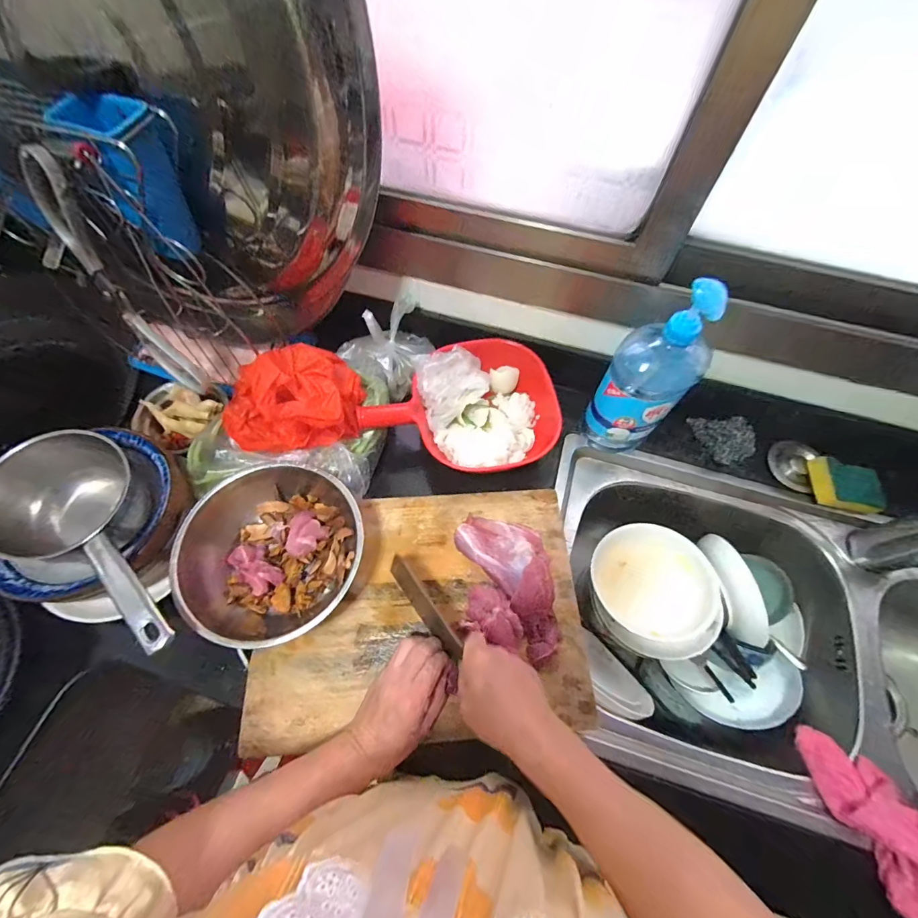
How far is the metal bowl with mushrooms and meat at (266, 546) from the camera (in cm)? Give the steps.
Opposite edges: (170, 554), (362, 554)
Real size ≈ 23.9 cm
Apparent size = 362 - 170 = 192 px
Focal length ≈ 410 px
Depth = focal length · real size / apparent size = 410 · 23.9 / 192 = 51.0 cm
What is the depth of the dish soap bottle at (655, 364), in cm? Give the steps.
Opposite edges: (727, 288), (587, 439)
Real size ≈ 26.7 cm
Apparent size = √((727 - 587)² + (439 - 288)²) = 206 px
Depth = focal length · real size / apparent size = 410 · 26.7 / 206 = 53.1 cm
